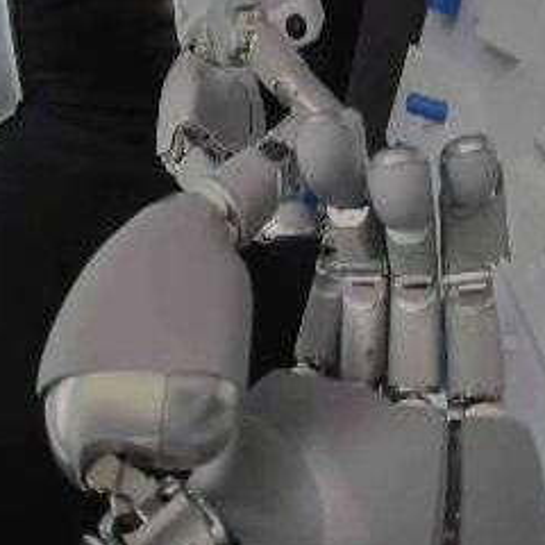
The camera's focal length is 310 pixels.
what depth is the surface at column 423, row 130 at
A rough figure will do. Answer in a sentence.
The surface at column 423, row 130 has a depth from the camera of 272 mm.
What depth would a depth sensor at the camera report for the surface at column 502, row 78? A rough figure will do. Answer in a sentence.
In camera coordinates, the surface at column 502, row 78 has a depth of 166 mm.
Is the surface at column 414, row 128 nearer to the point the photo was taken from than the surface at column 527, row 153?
no
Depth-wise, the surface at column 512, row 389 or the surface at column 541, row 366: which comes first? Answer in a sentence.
Measured from the camera, the closer of the surface at column 512, row 389 and the surface at column 541, row 366 is the surface at column 541, row 366.
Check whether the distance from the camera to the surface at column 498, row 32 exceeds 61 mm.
yes
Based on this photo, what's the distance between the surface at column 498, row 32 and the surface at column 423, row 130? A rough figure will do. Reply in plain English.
Straight-line distance, the surface at column 498, row 32 to the surface at column 423, row 130: 123 mm.
